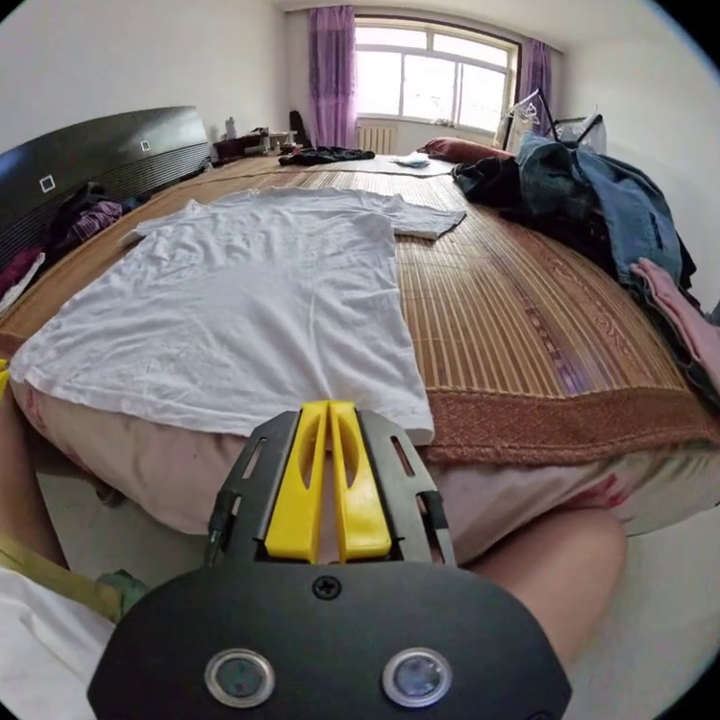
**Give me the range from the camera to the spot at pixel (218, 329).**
The camera is 313mm from the spot at pixel (218, 329).

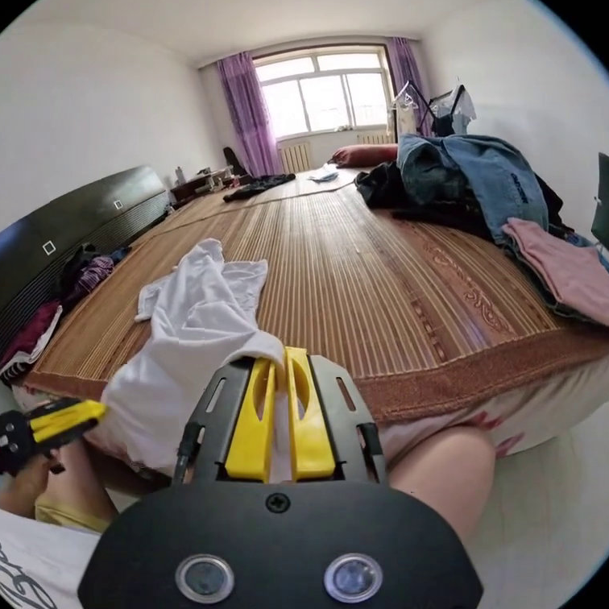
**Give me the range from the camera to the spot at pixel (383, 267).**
The camera is 555mm from the spot at pixel (383, 267).

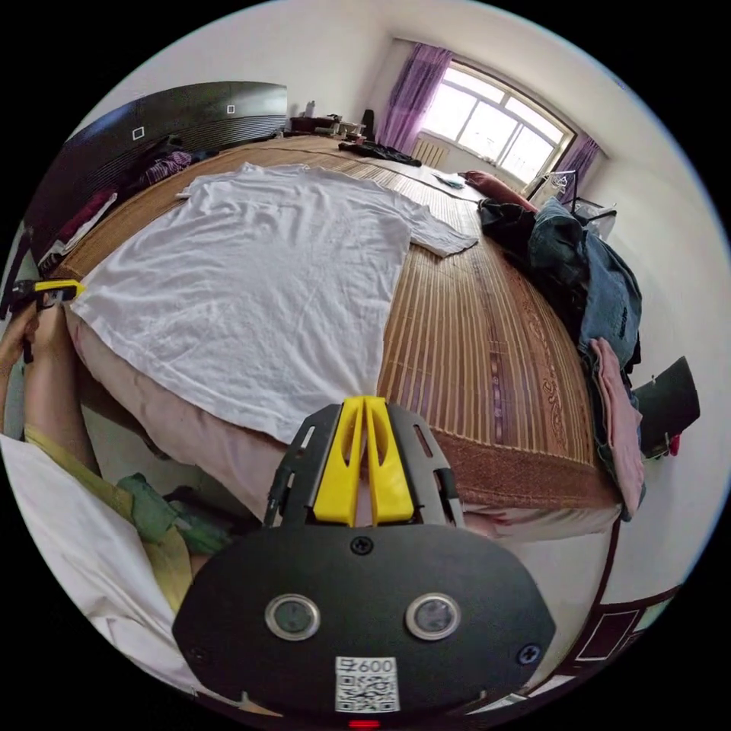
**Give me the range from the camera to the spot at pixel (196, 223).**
The camera is 319mm from the spot at pixel (196, 223).

